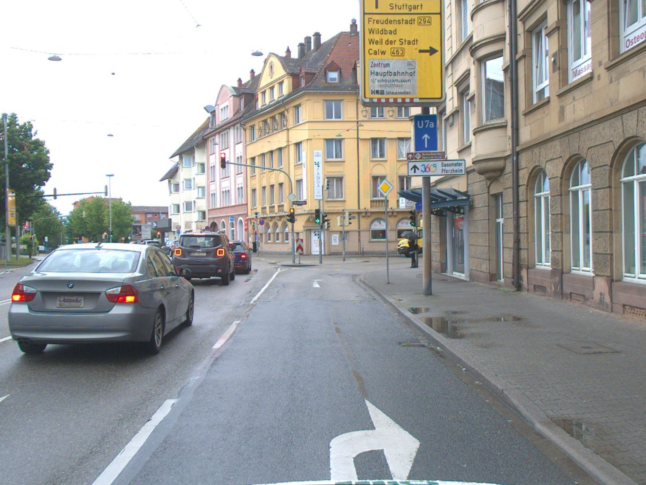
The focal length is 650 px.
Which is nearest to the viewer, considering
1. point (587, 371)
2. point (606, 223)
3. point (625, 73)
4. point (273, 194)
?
point (587, 371)

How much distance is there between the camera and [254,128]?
7019 centimetres

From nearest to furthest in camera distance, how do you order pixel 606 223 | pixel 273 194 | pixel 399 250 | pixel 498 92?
pixel 606 223, pixel 498 92, pixel 399 250, pixel 273 194

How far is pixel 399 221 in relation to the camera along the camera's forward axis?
5762cm

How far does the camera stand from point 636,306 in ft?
35.6

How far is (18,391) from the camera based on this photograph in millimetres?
6831

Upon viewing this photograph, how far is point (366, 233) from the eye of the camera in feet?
188

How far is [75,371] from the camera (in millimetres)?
7766

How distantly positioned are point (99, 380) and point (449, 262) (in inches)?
774

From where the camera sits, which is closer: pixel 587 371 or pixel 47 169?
pixel 587 371

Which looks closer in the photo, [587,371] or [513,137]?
[587,371]

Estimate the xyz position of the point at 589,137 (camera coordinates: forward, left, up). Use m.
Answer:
(12.42, -5.17, 1.94)

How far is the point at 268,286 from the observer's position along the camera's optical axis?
68.0 ft

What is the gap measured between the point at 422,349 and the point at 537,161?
298 inches

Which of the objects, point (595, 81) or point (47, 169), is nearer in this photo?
point (595, 81)

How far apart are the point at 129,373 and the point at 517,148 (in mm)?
11947

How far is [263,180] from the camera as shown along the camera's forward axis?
220 ft

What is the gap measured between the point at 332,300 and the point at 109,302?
9.43 m

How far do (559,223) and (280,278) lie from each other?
13039 millimetres

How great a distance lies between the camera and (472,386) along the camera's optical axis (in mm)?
7200

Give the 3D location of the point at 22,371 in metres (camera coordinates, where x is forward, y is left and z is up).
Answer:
(7.74, 3.49, -1.42)

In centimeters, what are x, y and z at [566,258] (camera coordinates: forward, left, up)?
(1380, -524, -34)

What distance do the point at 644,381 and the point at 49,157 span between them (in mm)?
53289
